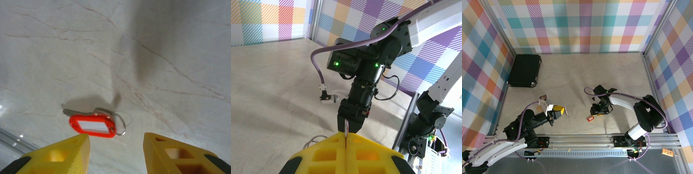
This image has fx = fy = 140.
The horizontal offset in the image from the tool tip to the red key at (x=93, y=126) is 2 centimeters left.
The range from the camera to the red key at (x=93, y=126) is 12 centimeters.
